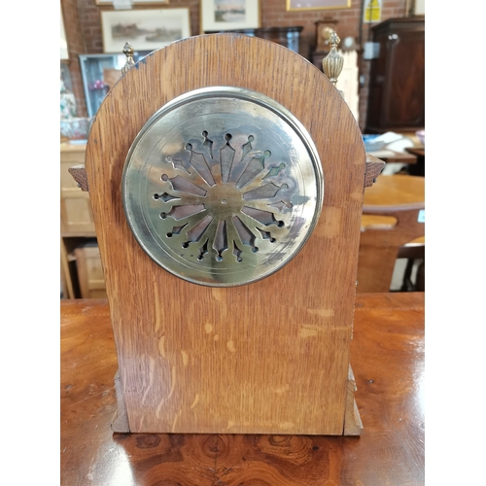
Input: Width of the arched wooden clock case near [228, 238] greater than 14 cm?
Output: yes
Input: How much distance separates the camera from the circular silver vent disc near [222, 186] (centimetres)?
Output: 56.4
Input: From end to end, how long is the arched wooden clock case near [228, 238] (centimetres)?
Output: 34.8
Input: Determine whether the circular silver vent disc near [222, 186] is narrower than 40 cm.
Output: yes
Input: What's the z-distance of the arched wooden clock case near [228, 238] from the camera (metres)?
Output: 0.574
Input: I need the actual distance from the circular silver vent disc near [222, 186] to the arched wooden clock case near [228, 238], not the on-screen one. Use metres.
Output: 0.046
